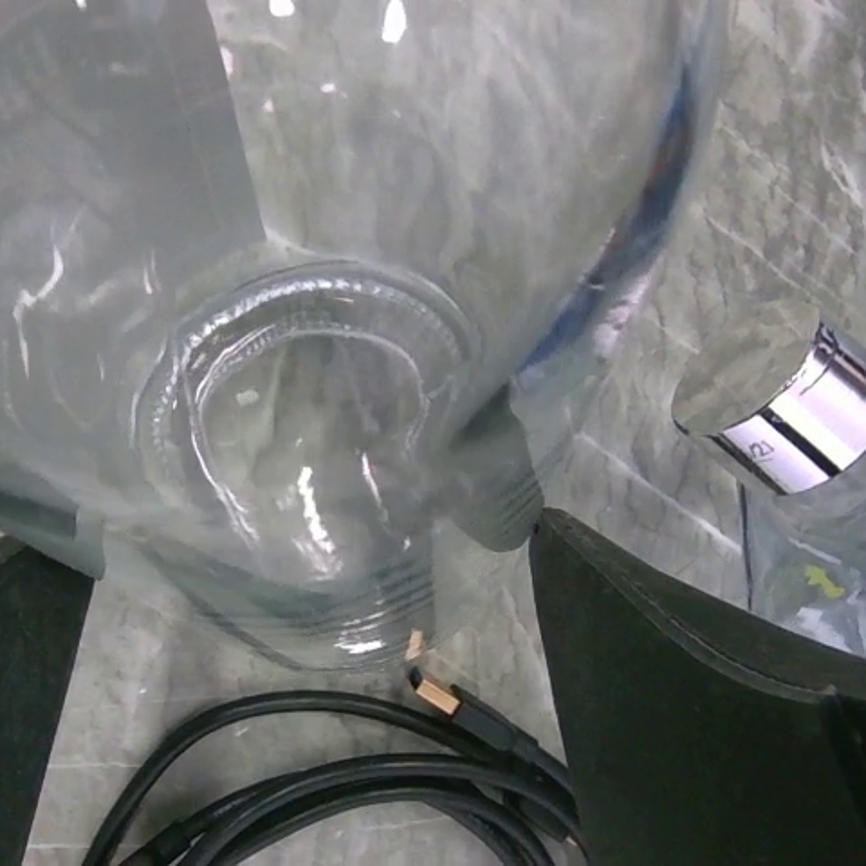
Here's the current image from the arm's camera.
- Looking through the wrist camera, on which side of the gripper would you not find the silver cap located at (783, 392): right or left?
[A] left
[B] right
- A
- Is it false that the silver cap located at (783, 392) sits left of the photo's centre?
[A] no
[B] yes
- B
